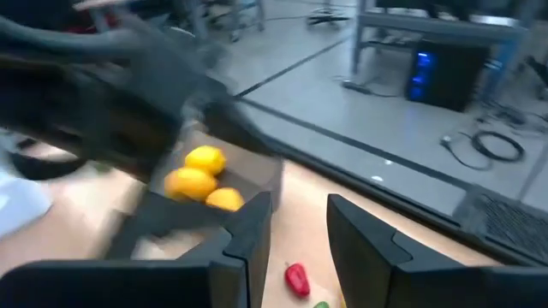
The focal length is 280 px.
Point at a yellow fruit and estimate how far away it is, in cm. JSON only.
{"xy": [206, 158], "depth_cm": 45.9}
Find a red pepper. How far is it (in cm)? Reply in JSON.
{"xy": [295, 274], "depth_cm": 32.7}
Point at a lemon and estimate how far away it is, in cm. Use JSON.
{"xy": [189, 182], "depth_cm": 40.6}
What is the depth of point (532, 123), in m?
1.966
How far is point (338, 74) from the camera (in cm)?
289.0
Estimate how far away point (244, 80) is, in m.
2.996
